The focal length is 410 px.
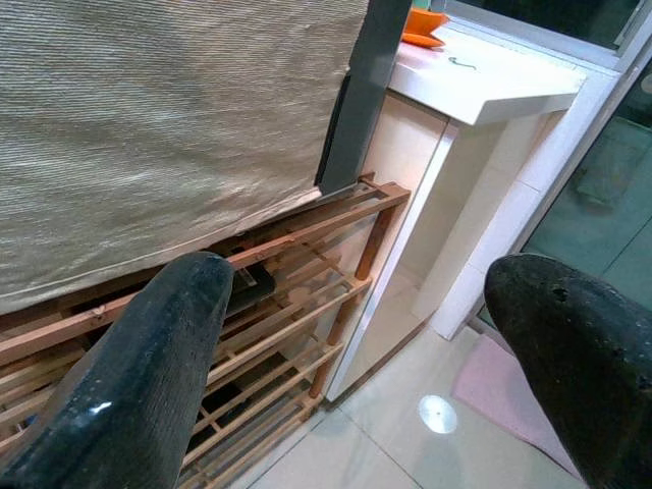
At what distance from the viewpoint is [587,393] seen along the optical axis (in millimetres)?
68

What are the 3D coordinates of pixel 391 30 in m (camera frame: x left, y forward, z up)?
(-0.066, 0.399, 0.207)

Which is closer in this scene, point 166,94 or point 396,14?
point 166,94

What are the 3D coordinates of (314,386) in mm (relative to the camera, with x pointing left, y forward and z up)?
(23, 851, -308)

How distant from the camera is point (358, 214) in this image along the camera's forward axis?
523 millimetres

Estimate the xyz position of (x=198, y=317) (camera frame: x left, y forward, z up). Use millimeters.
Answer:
(24, 78, -15)

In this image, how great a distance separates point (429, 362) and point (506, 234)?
39.8cm

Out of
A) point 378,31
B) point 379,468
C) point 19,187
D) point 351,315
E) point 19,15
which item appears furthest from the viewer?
point 379,468

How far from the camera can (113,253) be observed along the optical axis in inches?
11.01

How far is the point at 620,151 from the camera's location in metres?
0.982

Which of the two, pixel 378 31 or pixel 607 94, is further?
pixel 607 94

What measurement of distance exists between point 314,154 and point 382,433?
757mm

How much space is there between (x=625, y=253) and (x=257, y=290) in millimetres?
1002

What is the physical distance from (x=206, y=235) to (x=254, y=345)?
9.97 inches

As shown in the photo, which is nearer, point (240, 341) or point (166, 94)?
point (166, 94)

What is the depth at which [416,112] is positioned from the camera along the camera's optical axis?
1.869ft

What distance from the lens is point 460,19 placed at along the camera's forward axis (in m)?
0.944

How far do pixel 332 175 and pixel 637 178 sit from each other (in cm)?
92.8

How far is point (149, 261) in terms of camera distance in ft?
1.009

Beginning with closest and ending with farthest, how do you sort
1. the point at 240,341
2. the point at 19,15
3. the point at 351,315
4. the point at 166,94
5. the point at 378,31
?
the point at 19,15, the point at 166,94, the point at 378,31, the point at 240,341, the point at 351,315

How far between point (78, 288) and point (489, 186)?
0.785m

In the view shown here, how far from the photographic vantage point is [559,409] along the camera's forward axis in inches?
3.00

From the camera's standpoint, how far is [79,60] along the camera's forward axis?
207mm
